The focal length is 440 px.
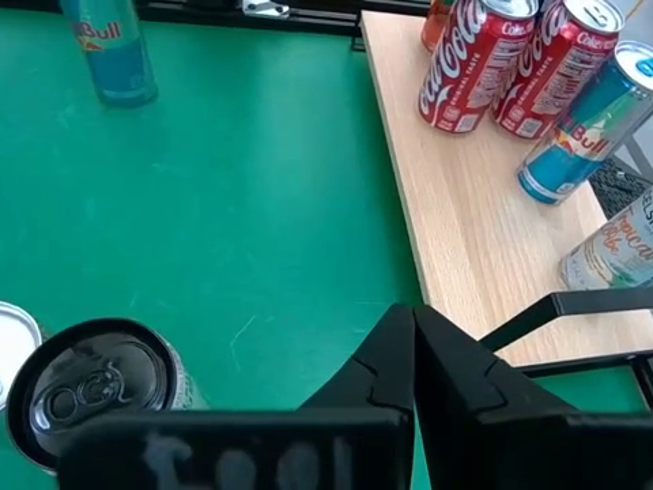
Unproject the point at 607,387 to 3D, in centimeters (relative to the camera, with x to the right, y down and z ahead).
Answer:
(24.7, 12.5, 36.3)

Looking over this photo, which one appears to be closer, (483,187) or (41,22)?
(483,187)

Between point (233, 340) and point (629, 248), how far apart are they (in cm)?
29.2

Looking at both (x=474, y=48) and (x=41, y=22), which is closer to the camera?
(x=474, y=48)

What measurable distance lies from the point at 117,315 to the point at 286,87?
0.28m

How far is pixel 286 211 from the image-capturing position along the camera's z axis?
406 mm

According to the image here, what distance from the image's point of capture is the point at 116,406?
0.545 feet

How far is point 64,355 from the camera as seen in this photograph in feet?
0.57

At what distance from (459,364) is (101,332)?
0.15m

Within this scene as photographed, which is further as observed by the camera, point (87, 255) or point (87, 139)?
point (87, 139)

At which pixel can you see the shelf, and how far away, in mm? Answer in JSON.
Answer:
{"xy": [475, 233], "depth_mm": 365}

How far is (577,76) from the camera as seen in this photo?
1.149ft

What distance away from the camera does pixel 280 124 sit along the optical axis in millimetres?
454

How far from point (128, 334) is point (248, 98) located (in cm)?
33.9

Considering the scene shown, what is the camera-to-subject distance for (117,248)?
366mm

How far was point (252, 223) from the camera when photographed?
1.293 ft

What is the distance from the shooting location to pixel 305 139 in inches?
17.72

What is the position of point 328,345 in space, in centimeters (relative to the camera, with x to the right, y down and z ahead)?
(0.3, 7.9, 35.0)
